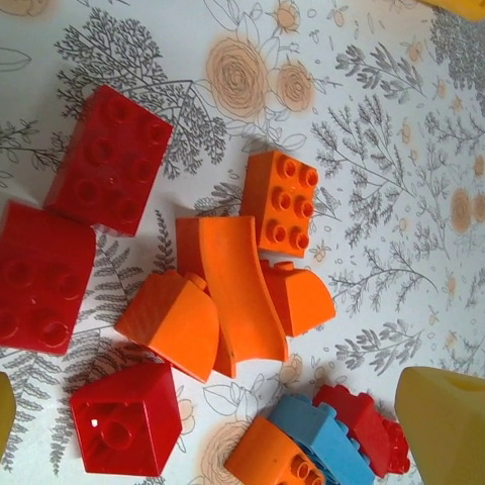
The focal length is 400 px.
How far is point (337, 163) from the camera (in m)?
0.246
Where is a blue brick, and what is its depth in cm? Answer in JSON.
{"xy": [312, 426], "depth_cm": 19.6}
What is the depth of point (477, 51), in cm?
35.7
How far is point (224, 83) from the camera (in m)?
0.195
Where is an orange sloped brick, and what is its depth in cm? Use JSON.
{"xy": [301, 298], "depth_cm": 18.3}
